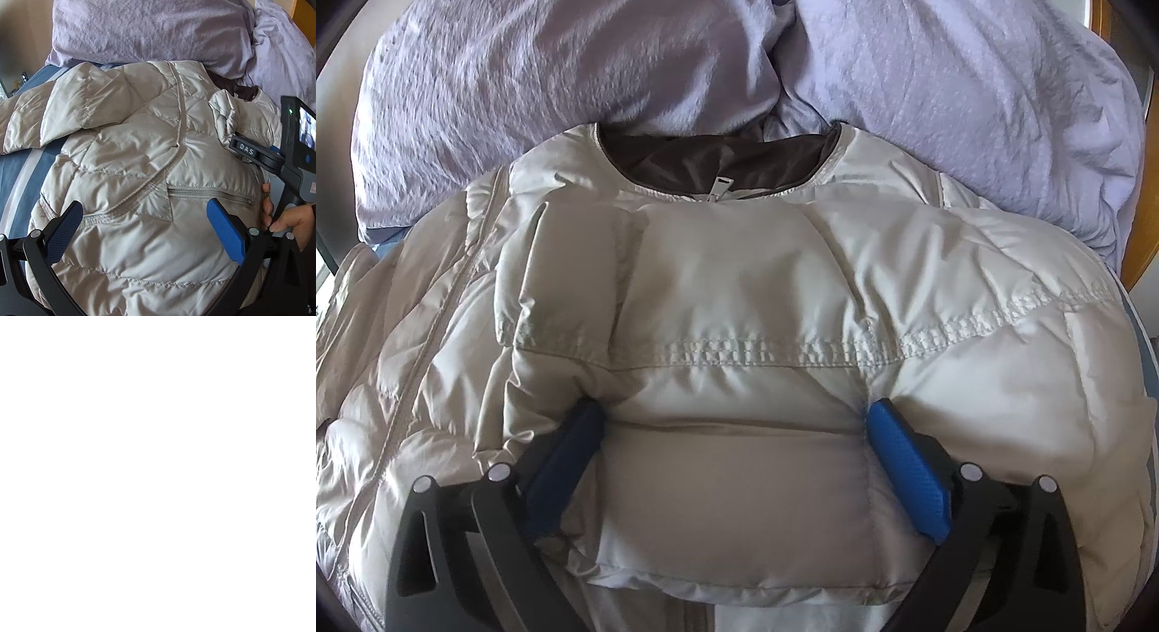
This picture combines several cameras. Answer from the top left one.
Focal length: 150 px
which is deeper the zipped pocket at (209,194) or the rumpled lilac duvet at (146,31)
rumpled lilac duvet
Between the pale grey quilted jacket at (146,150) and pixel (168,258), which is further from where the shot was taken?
pale grey quilted jacket at (146,150)
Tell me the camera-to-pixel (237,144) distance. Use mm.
183
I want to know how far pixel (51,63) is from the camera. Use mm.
304
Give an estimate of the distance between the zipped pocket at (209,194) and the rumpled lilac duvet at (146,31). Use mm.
359
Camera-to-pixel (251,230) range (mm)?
67
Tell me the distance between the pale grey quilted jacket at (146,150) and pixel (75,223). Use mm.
120
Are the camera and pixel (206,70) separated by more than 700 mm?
No.
